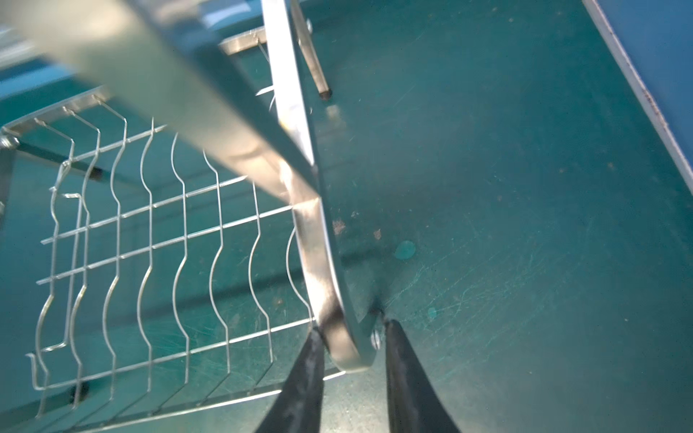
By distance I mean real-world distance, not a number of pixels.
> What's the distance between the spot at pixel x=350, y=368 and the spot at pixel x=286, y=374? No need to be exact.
That's roughly 16 cm.
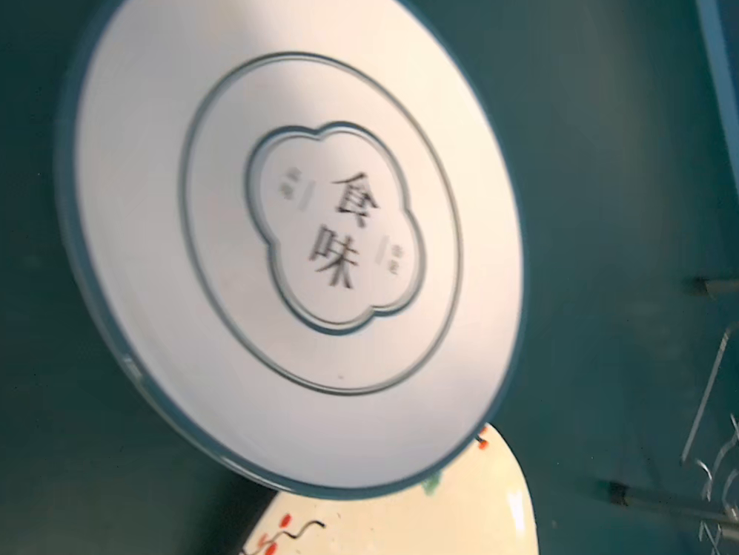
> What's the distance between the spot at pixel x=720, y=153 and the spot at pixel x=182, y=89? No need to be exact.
That's roughly 54 cm.
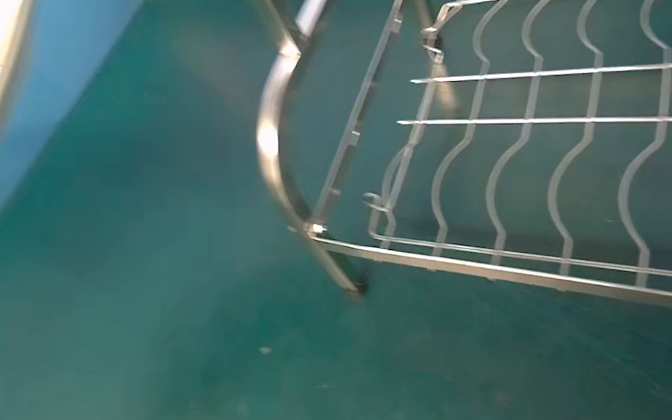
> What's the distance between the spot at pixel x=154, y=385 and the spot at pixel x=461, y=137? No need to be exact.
That's roughly 30 cm.
